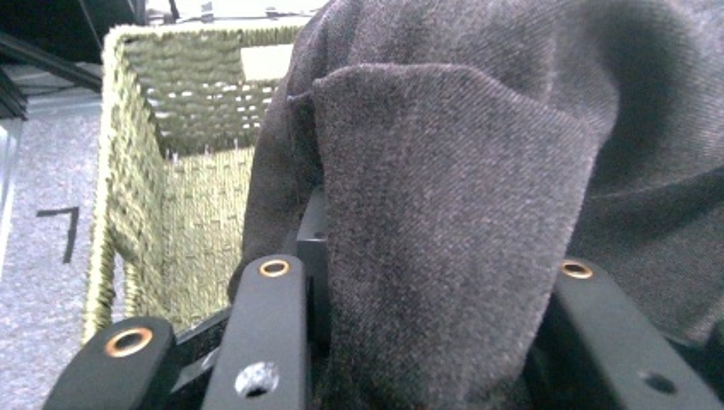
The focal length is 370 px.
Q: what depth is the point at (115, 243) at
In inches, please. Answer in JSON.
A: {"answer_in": 7.8}
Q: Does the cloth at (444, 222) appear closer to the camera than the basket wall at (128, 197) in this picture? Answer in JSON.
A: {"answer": true}
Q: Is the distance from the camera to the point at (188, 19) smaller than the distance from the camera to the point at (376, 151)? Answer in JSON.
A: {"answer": false}
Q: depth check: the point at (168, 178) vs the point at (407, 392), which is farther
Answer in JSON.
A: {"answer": "point at (168, 178)"}
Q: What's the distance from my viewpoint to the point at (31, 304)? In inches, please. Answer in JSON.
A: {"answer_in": 33.3}
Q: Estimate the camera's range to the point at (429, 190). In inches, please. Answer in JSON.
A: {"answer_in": 2.4}
